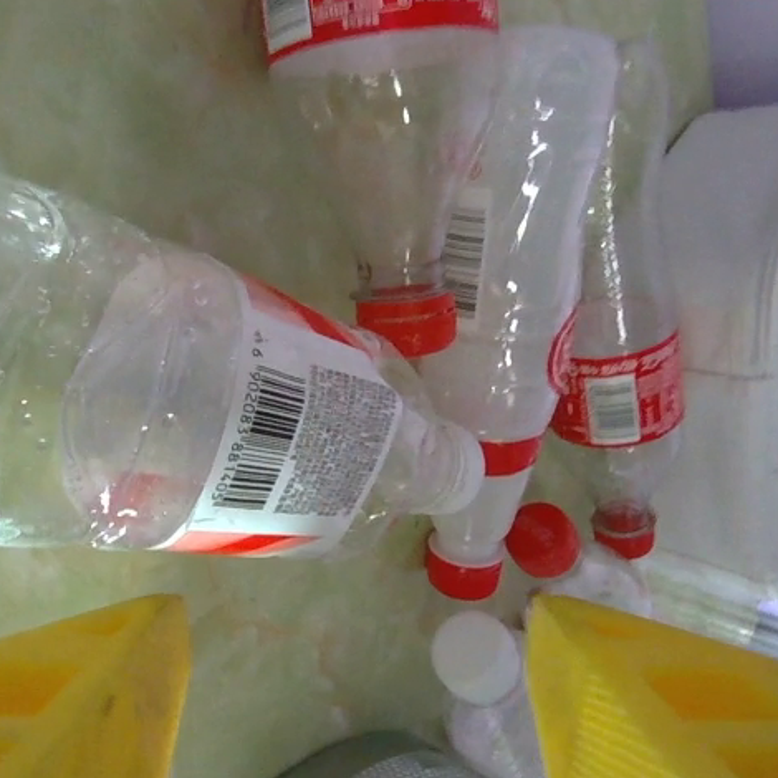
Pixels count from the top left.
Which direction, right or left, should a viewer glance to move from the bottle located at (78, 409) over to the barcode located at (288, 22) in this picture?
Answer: right
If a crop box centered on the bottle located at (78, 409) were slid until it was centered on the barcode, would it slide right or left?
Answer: right
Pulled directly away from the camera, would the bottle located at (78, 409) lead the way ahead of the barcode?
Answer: no
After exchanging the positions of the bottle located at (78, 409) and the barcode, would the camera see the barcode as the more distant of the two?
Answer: no
